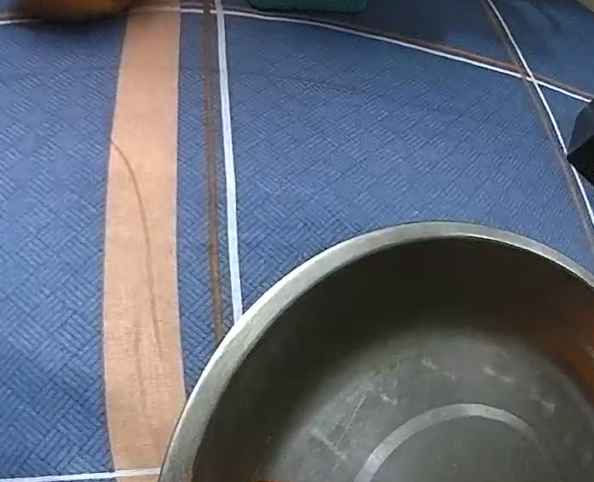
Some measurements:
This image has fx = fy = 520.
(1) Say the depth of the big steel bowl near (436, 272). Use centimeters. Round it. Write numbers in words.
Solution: Eighteen centimetres
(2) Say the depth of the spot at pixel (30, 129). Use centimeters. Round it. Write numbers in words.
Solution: Nineteen centimetres
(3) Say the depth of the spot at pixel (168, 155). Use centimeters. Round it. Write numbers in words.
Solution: Twenty centimetres
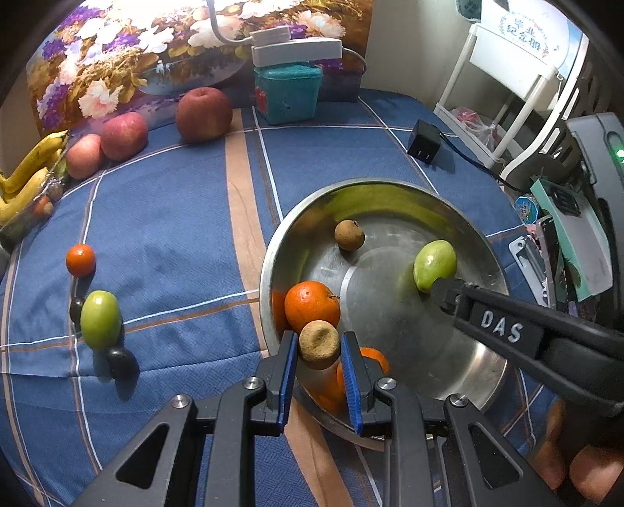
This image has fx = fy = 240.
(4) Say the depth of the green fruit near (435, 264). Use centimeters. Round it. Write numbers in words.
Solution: Eighteen centimetres
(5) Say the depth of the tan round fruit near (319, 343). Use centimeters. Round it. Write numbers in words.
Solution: Twelve centimetres
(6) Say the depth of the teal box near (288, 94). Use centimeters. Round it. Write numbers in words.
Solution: Twenty-four centimetres
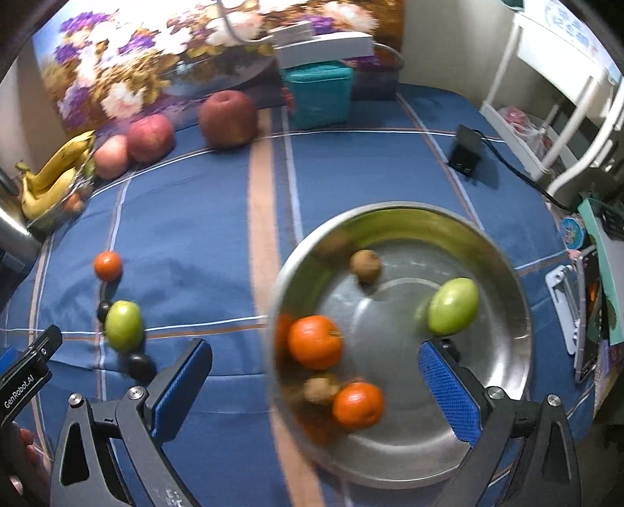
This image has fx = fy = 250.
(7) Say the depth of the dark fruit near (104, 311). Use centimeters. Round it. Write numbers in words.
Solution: Eighteen centimetres
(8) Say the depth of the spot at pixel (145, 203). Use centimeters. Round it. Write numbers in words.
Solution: Twenty-six centimetres
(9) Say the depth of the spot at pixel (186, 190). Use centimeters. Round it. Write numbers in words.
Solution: Twenty-six centimetres
